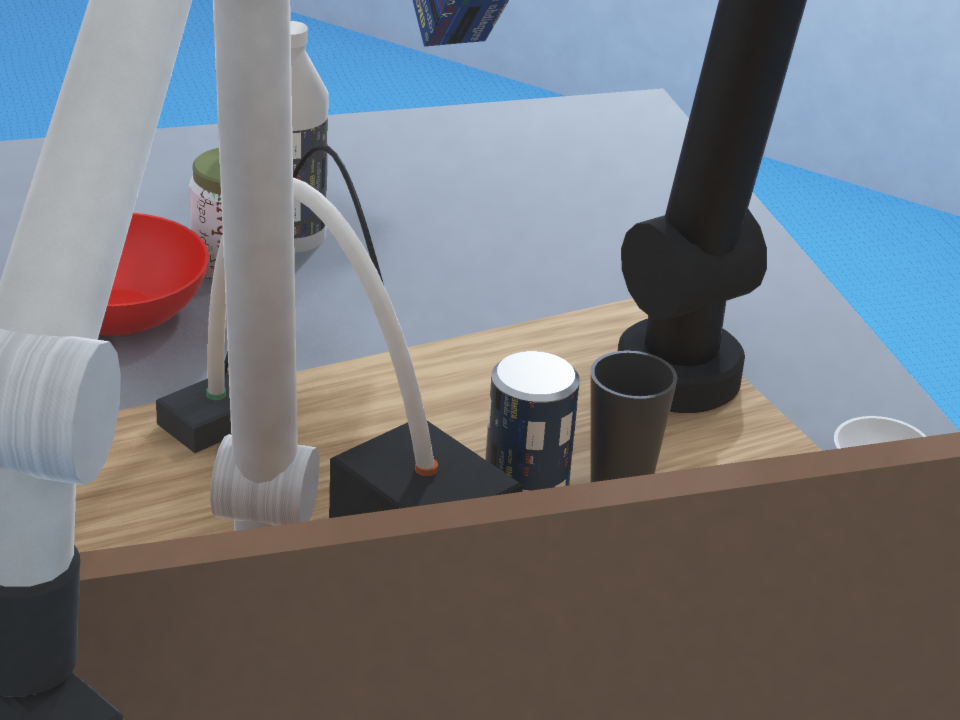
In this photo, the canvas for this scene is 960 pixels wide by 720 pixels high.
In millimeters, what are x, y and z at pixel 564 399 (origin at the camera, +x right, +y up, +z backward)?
(62, -29, -1451)

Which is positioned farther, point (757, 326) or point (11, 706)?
point (757, 326)

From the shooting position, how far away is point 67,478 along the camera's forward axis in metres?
0.712

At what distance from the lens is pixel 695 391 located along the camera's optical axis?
163.8 cm

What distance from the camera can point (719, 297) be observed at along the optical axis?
1.615 m

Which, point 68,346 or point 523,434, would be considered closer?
point 68,346

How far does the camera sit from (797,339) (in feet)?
5.792

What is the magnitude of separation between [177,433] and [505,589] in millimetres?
667

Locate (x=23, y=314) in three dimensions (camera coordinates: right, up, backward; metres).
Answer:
(-0.167, 0.017, -0.721)

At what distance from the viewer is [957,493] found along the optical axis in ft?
3.330

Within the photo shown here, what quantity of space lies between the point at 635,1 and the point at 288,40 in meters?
3.046

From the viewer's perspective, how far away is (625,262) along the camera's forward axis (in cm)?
163.6

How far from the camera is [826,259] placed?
12.075 feet

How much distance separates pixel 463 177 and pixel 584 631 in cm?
105.5

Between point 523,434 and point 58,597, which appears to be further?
point 523,434

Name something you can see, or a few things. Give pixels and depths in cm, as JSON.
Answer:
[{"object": "can", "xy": [533, 419], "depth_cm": 145.2}]

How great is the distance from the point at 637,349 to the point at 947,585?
64.2 centimetres

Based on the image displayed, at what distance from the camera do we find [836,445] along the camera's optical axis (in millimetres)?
1582
